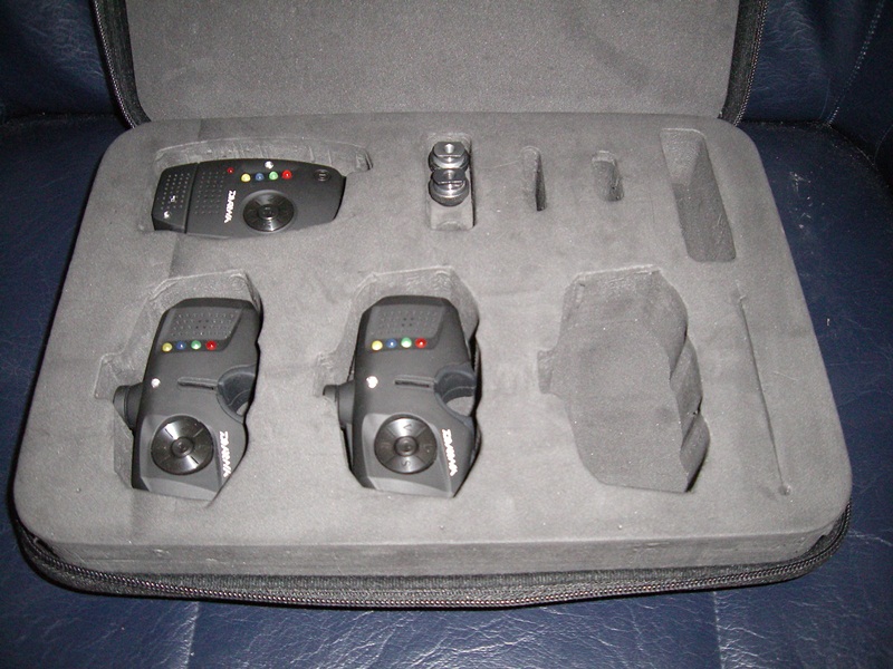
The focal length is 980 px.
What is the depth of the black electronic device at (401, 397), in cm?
49.7
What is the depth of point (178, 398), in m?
0.48
